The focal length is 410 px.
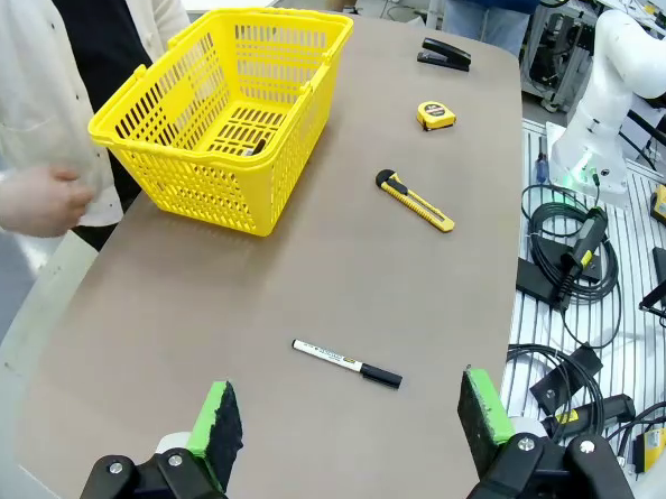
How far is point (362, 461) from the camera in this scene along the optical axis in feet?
1.335

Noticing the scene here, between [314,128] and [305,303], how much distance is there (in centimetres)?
26.0

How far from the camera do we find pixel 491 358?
18.63 inches

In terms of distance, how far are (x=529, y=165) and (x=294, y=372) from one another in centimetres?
74.1

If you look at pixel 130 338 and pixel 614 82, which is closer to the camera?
pixel 130 338

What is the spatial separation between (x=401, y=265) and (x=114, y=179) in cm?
51.5

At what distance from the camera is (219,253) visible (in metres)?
0.549

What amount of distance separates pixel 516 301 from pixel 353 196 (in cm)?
35.0

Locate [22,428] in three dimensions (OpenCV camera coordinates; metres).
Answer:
(-0.426, 0.242, 0.397)

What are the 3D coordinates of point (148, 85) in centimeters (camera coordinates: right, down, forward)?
(-25.9, -23.2, 49.9)

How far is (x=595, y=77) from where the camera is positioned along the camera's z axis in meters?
0.671

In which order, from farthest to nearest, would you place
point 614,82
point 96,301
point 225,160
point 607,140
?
point 607,140 > point 614,82 > point 96,301 > point 225,160

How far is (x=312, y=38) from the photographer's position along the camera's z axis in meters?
0.594

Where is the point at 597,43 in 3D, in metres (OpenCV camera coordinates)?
(0.541, -0.429, 0.630)

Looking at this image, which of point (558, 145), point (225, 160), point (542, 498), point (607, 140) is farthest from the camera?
point (558, 145)

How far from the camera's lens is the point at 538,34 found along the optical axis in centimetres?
194.0

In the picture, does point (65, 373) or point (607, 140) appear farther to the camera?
point (607, 140)

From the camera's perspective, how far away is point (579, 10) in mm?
1610

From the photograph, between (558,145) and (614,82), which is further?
(558,145)

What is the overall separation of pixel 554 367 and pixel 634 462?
0.799 feet

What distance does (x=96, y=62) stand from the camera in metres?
0.500

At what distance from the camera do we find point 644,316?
650 millimetres

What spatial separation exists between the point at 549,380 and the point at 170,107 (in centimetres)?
74.3
